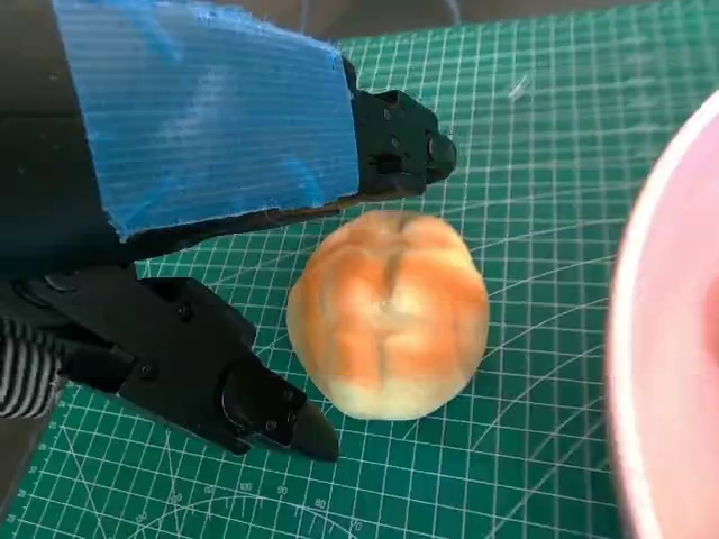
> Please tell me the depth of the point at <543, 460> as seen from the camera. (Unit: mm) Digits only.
147
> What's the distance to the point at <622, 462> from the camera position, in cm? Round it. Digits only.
6
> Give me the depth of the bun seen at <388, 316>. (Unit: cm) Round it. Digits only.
13
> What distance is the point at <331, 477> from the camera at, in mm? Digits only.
163
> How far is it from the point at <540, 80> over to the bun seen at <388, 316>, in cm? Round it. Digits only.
16
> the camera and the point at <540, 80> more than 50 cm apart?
no
